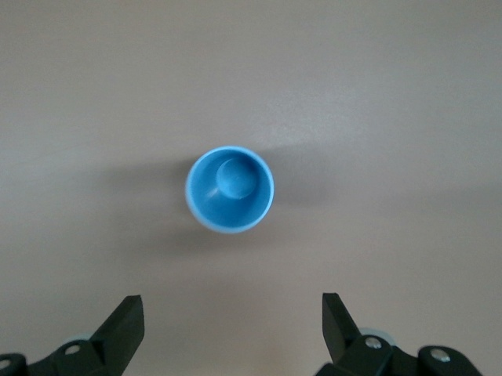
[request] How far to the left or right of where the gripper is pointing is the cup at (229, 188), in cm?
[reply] From here, 1.7 centimetres left.
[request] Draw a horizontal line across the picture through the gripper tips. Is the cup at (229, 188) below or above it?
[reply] The cup at (229, 188) appears above the gripper tips in the picture.
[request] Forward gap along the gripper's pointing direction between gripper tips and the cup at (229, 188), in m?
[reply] Approximately 0.231 metres.
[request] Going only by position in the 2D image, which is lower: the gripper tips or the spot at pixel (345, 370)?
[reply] In the 2D image, the spot at pixel (345, 370) appears lower than the gripper tips.
